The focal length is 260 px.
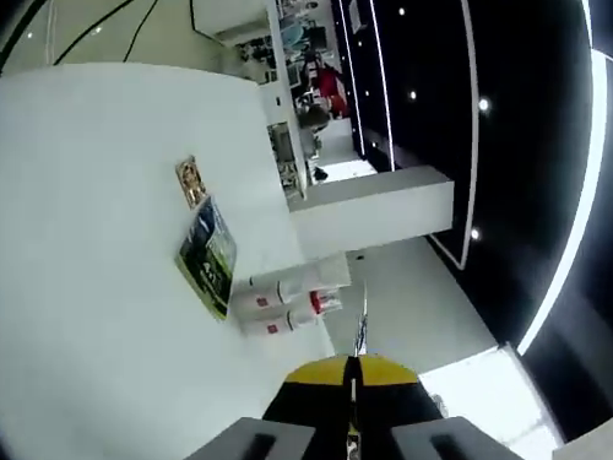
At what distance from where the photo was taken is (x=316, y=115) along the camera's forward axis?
4025 millimetres

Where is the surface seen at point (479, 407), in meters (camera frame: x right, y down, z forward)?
(1.661, 1.823, 1.708)

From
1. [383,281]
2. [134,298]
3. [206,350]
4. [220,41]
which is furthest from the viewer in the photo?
[383,281]

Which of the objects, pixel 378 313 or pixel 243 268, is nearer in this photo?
pixel 243 268

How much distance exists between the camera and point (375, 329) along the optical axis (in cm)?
282.8

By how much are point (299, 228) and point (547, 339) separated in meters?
3.041

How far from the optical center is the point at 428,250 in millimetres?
3753

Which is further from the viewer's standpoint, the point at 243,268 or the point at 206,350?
the point at 243,268

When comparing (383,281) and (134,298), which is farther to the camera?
(383,281)

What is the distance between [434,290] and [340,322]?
1350 mm

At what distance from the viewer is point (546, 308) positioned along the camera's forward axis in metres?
1.374

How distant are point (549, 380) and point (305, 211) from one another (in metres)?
3.416

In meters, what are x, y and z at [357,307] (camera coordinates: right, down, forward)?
(0.628, 0.982, 3.140)

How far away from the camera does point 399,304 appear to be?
3.044m

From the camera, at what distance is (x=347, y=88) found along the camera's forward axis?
17.106 feet

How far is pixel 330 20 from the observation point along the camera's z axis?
445.7 cm

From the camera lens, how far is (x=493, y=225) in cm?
237.0

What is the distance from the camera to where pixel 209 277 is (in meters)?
0.320

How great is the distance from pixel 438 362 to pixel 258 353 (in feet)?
8.819

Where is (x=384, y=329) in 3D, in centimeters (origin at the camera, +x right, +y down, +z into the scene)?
(89.3, 118.1, 280.5)

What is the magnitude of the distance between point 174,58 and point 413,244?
4.003m

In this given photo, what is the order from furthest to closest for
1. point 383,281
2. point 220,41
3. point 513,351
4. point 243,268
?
point 383,281 → point 220,41 → point 513,351 → point 243,268

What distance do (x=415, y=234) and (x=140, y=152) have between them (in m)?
3.267
